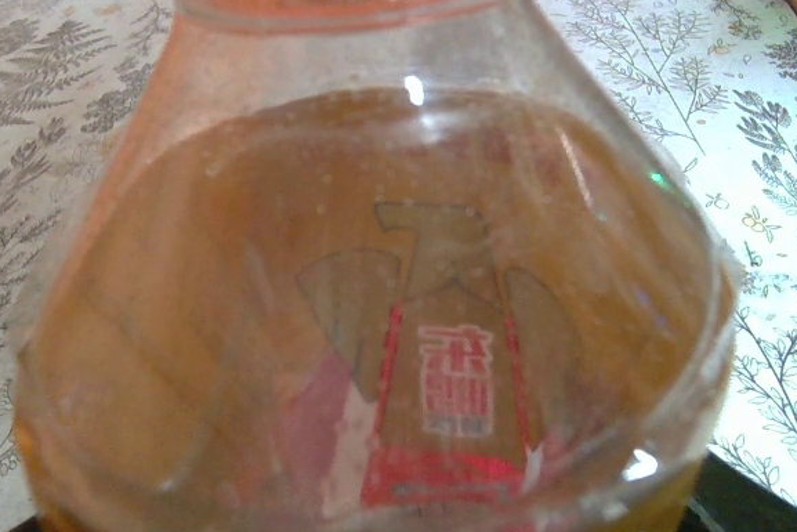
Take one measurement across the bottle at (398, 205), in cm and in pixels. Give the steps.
Real size: about 29.9 cm
Edges: (76, 205), (695, 205)
Apparent size = 695 - 76 = 619 px
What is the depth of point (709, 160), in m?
0.244
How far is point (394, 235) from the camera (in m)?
0.234
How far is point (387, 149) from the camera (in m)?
0.277
